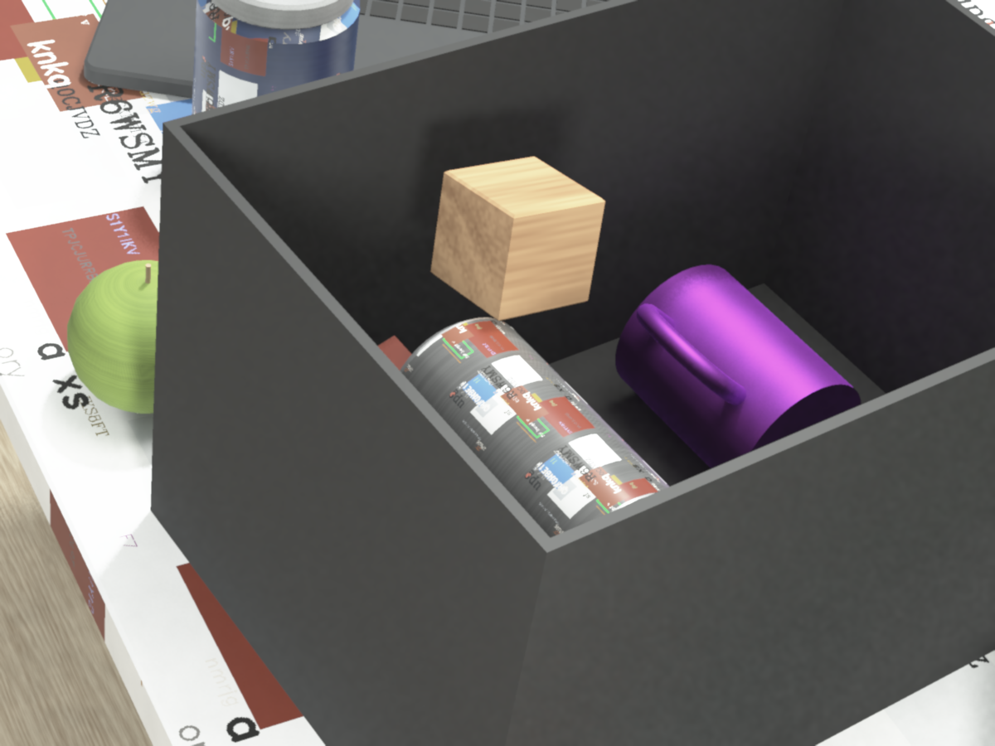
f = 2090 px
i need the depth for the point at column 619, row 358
Estimated at 41 inches.
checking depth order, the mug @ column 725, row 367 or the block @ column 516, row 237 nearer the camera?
It looks like the block is nearer.
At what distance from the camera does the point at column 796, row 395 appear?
Depth: 38 inches.
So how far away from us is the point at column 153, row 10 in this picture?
It's about 49 inches away.
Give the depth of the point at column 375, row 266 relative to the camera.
Around 37 inches.
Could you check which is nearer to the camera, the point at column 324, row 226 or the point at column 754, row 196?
The point at column 324, row 226 sits closer.
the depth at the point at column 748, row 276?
Its depth is about 45 inches.
